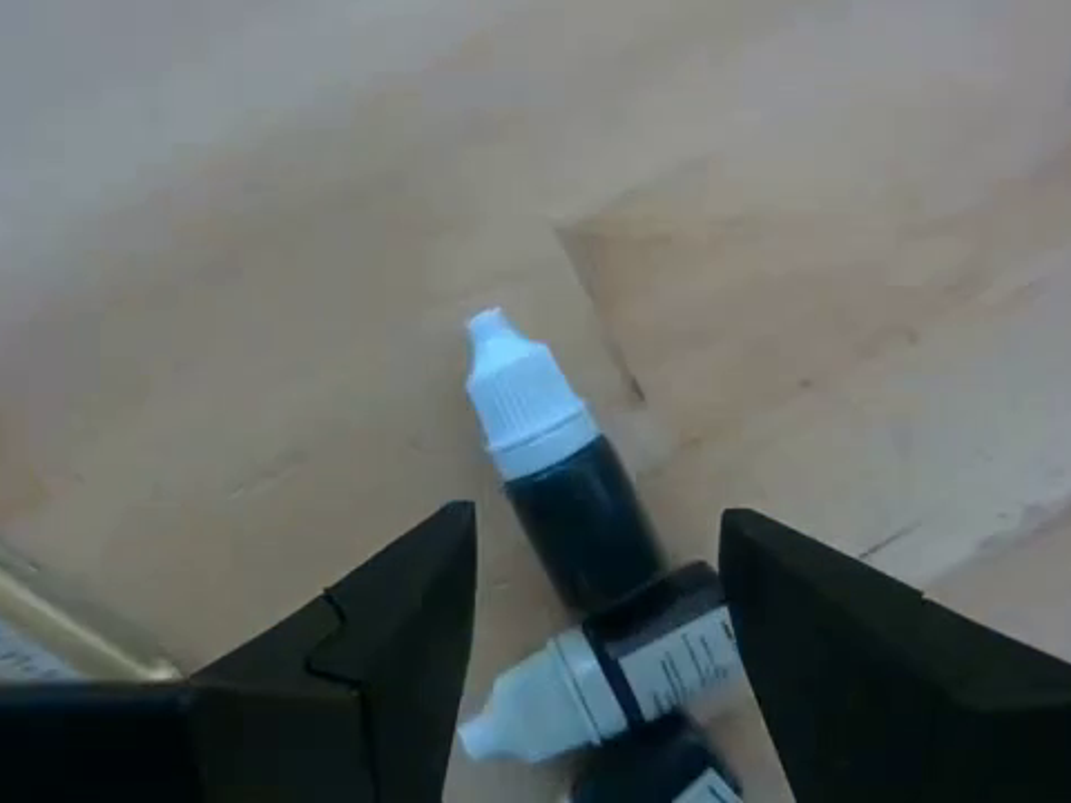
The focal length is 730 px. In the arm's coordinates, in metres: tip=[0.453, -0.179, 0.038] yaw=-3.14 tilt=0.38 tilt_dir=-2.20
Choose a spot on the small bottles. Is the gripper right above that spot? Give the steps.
Small bottles: pixel (563, 458)
Going straight down, the gripper lands at: (599, 532)
Offset right in the image ≈ -0.005 m
Offset up in the image ≈ 0.011 m
Image right, in the arm's axes = (cos(yaw), sin(yaw)) = (cos(-3.14), sin(-3.14)) = (-1.000, -0.002)
Image up, in the arm's axes = (-sin(yaw), cos(yaw)) = (0.002, -1.000)
Move = offset right · image right + offset up · image up = -0.005 · (-1.000, -0.002) + 0.011 · (0.002, -1.000) = (0.005, -0.011) m
New position = tip + move = (0.453, -0.179) + (0.005, -0.011) = (0.458, -0.190) m
Length of the move = √(0.005² + (-0.011)²) = 0.012 m
Lined up (within 0.02 m)? 0.012 < 0.02, so yes
